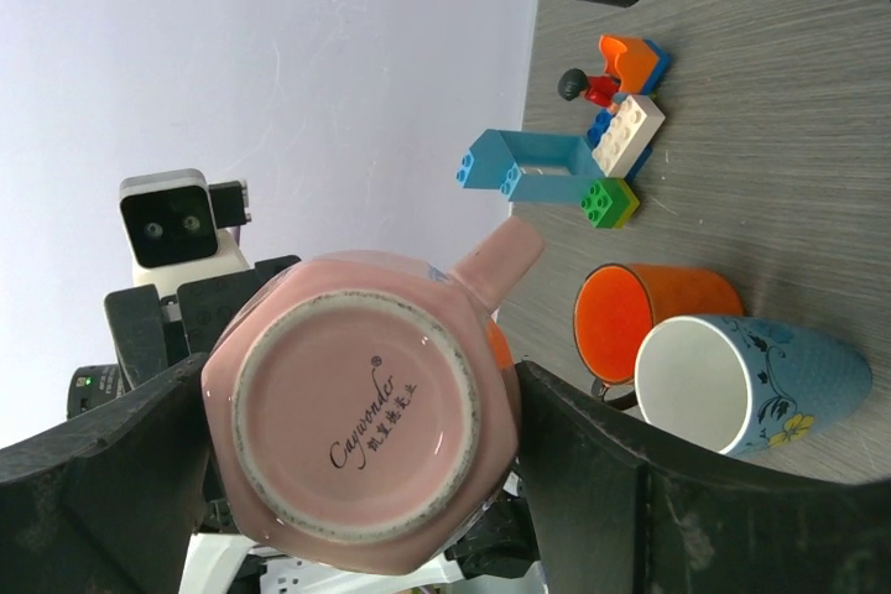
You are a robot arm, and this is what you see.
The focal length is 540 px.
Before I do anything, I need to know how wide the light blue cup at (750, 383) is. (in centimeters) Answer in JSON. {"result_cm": 7}
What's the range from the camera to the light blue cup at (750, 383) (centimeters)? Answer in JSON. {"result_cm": 27}
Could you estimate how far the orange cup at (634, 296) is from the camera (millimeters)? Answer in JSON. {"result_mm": 374}
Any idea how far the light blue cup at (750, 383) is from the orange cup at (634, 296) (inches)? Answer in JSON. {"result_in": 5}
